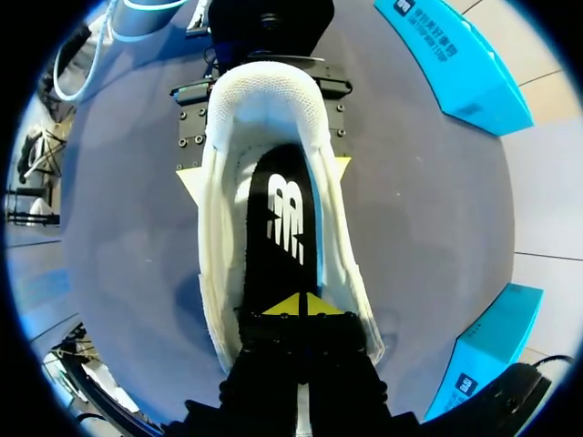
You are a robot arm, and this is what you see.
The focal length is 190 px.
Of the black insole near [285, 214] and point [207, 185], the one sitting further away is the black insole near [285, 214].
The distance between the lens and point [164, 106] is 14.1 cm.
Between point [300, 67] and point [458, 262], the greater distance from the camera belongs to point [458, 262].
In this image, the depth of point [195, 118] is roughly 9.7 cm.
